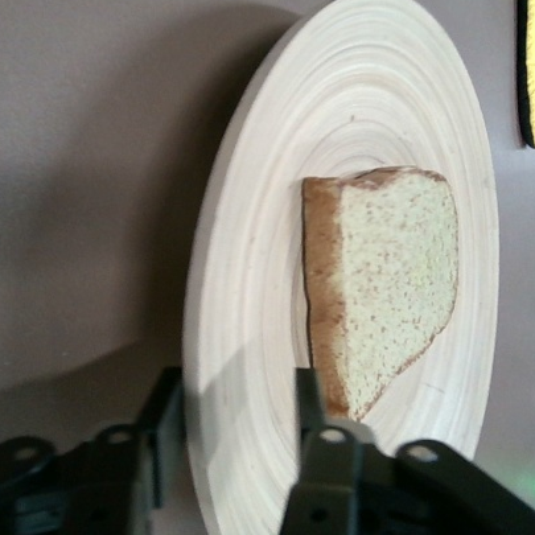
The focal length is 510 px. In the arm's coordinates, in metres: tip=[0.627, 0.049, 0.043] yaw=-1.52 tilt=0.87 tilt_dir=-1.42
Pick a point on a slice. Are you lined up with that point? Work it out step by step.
Slice: pixel (381, 227)
Going straight down, the gripper lands at: (224, 411)
Error right in the image ~ 0.112 m
Error up in the image ~ 0.058 m
Image right, in the arm's axes = (cos(yaw), sin(yaw)) = (cos(-1.52), sin(-1.52)) = (0.051, -0.999)
Image up, in the arm's axes = (-sin(yaw), cos(yaw)) = (0.999, 0.051)
Move = error right * image right + error up * image up = 0.112 * (0.051, -0.999) + 0.058 * (0.999, 0.051) = (0.064, -0.109) m
Target = tip + move = (0.627, 0.049) + (0.064, -0.109) = (0.691, -0.060) m
Distance to move = sqrt(0.064**2 + (-0.109)**2) = 0.126 m
Lined up (within 0.02 m)? 0.126 >= 0.02, so no
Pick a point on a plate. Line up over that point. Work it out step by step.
Plate: pixel (363, 89)
Going straight down, the gripper lands at: (224, 411)
Error right in the image ~ 0.107 m
Error up in the image ~ 0.127 m
Image right, in the arm's axes = (cos(yaw), sin(yaw)) = (cos(-1.52), sin(-1.52)) = (0.051, -0.999)
Image up, in the arm's axes = (-sin(yaw), cos(yaw)) = (0.999, 0.051)
Move = error right * image right + error up * image up = 0.107 * (0.051, -0.999) + 0.127 * (0.999, 0.051) = (0.132, -0.100) m
Target = tip + move = (0.627, 0.049) + (0.132, -0.100) = (0.759, -0.051) m
Distance to move = sqrt(0.132**2 + (-0.100)**2) = 0.166 m
Lined up already (within 0.02 m)? 0.166 >= 0.02, so no
